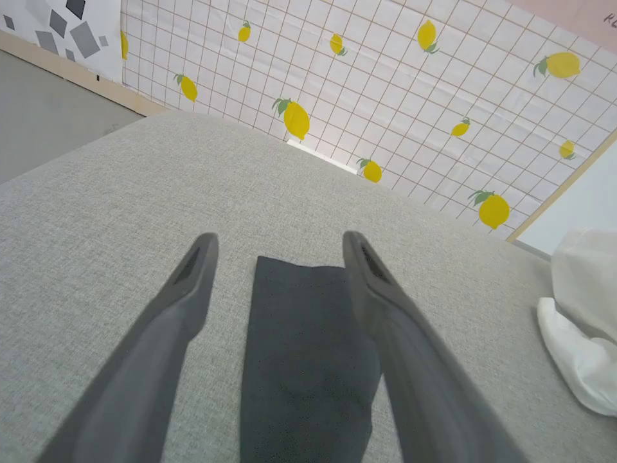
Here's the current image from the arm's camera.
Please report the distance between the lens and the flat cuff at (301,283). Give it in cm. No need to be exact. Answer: 23 centimeters
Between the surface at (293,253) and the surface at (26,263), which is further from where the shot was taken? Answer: The surface at (293,253)
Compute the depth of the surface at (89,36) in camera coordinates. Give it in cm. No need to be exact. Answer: 86 centimeters
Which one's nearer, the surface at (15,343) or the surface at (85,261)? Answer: The surface at (15,343)
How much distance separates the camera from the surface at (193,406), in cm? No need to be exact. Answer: 15 centimeters
